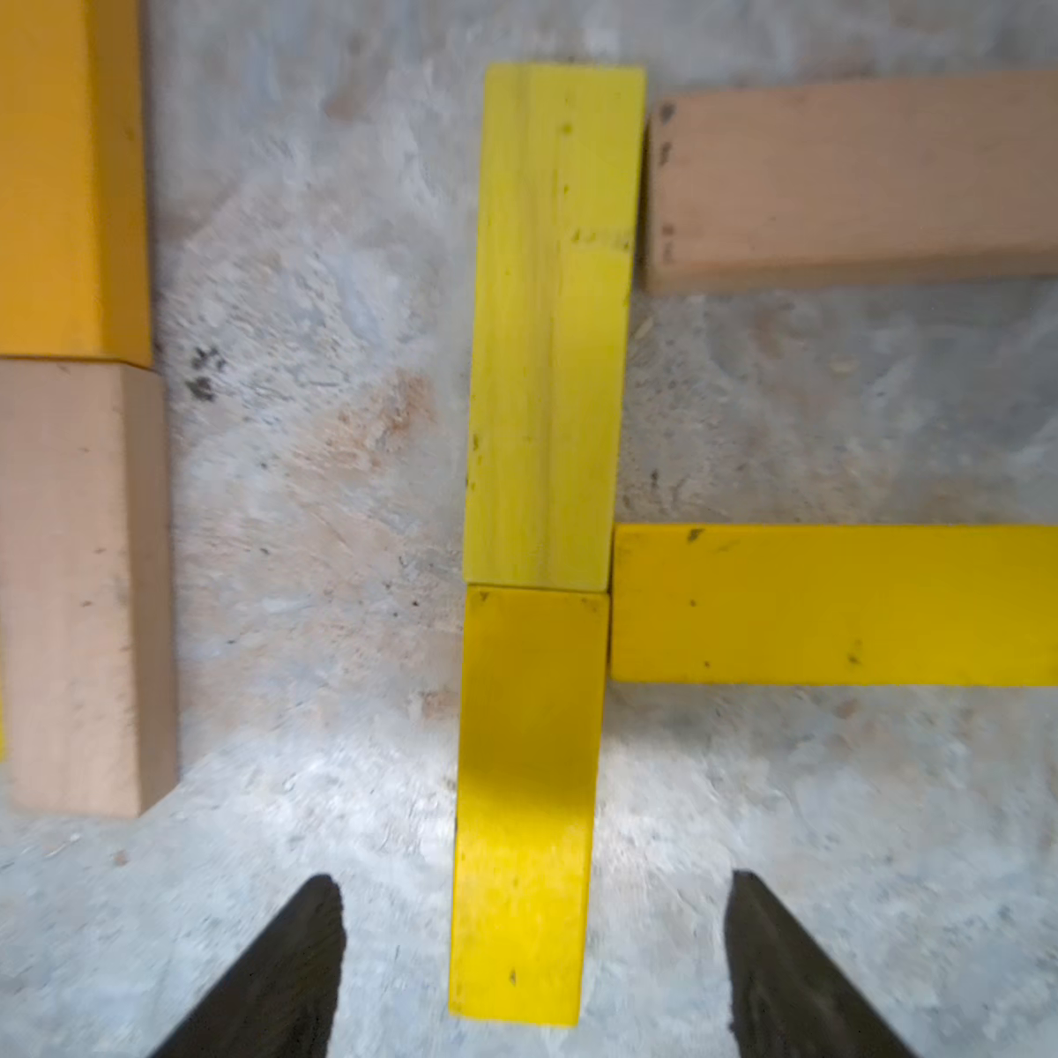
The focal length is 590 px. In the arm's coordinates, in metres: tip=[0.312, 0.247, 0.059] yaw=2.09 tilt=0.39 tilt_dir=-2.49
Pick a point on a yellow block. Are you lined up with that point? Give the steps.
Yellow block: pixel (524, 807)
Going straight down, the gripper lands at: (536, 804)
Gap right in the picture ≈ -0.003 m
Gap up in the picture ≈ -0.001 m
Picture right, in the arm's axes = (cos(yaw), sin(yaw)) = (cos(2.09), sin(2.09)) = (-0.496, 0.868)
Picture up, in the arm's axes = (-sin(yaw), cos(yaw)) = (-0.868, -0.496)
Move = gap right × picture right + gap up × picture up = -0.003 × (-0.496, 0.868) + (-0.001) × (-0.868, -0.496) = (0.002, -0.002) m
Target = tip + move = (0.312, 0.247) + (0.002, -0.002) = (0.314, 0.245) m
Distance to move = √(0.002² + (-0.002)²) = 0.003 m
Lined up (within 0.02 m)? 0.003 < 0.02, so yes
